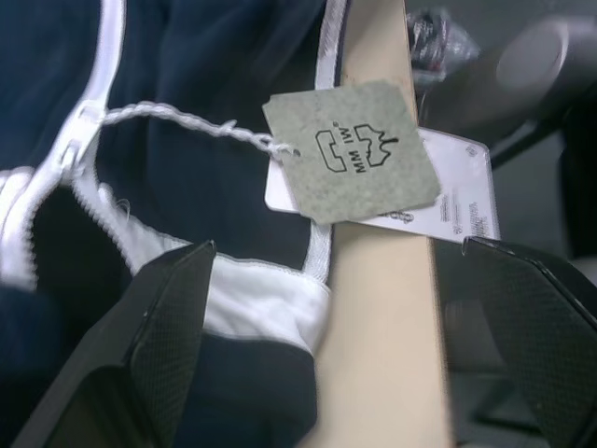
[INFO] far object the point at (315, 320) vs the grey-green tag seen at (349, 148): the grey-green tag seen at (349, 148)
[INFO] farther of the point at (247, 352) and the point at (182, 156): the point at (182, 156)
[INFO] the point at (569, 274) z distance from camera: 7.2 cm
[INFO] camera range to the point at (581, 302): 6.4 cm
